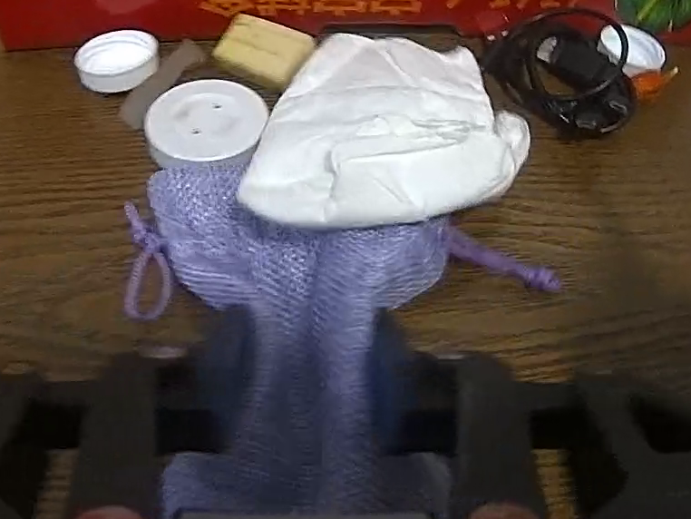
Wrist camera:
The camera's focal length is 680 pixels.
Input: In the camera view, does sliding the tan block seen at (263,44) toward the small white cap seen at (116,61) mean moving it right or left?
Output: Left
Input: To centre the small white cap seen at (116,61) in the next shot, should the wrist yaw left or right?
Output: Left
